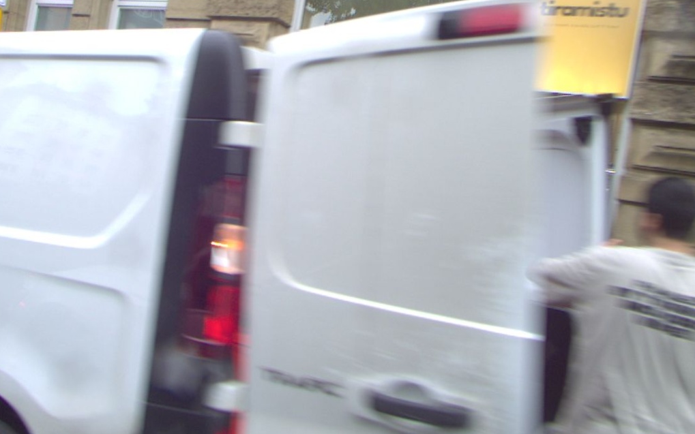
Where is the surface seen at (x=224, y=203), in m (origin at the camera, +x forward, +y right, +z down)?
(1.80, -0.33, -0.04)

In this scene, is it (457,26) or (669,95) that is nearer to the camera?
(457,26)

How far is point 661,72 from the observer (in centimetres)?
553

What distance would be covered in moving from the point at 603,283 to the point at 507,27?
1.09m

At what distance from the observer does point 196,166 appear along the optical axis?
73.3 inches

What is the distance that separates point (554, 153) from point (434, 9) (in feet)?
1.40

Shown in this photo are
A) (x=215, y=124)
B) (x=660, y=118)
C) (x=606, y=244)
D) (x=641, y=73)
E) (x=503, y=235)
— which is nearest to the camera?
(x=503, y=235)

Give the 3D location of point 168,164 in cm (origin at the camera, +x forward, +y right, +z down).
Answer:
(185, -51, -14)

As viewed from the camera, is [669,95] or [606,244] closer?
[606,244]

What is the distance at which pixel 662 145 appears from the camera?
5330 mm

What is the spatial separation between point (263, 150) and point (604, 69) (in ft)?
16.3

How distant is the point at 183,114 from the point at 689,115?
470cm

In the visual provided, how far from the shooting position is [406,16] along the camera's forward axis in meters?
1.61

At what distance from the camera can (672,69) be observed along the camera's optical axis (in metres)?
5.49

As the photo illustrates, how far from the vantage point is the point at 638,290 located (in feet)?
7.33

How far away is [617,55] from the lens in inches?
231

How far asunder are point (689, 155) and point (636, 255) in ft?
11.4

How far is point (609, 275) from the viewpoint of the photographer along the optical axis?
235 centimetres

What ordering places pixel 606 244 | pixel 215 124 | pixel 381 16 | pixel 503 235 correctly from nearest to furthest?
pixel 503 235 < pixel 381 16 < pixel 215 124 < pixel 606 244

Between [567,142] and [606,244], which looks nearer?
[567,142]

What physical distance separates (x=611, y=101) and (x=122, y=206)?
5.87ft

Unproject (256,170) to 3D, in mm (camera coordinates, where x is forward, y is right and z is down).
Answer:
(1714, -236, -116)

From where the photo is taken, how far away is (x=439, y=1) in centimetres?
155
